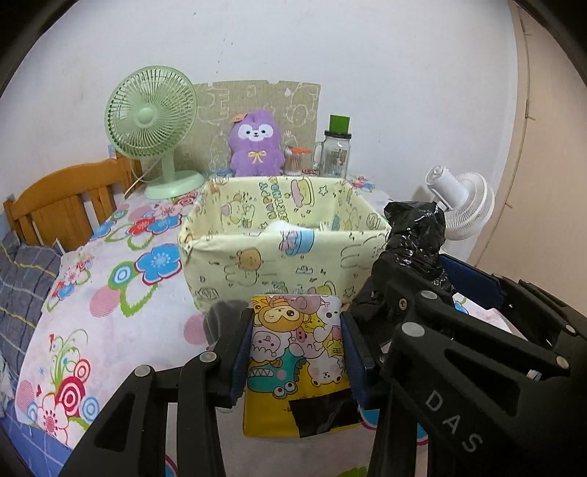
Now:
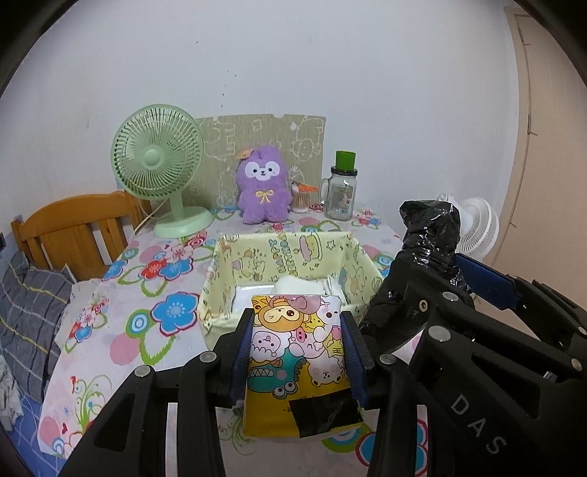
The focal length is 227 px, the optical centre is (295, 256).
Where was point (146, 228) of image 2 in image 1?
[136, 192]
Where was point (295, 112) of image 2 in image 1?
[290, 79]
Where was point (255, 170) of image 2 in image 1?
[248, 131]
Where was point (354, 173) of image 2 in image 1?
[348, 137]
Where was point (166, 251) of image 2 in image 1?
[155, 210]
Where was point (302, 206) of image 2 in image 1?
[295, 169]
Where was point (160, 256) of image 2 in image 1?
[149, 215]
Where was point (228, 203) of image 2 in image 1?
[220, 167]
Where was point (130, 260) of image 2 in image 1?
[119, 220]
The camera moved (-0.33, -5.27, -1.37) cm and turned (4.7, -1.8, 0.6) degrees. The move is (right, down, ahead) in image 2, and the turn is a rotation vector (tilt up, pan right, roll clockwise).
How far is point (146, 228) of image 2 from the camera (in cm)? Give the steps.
Match in image 1: (136, 192)
Lens distortion: too large to triangulate
Estimated depth ≈ 55.3 cm
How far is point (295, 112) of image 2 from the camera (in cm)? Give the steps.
Match in image 1: (290, 79)
Lens distortion: too large to triangulate
Estimated depth ≈ 56.4 cm
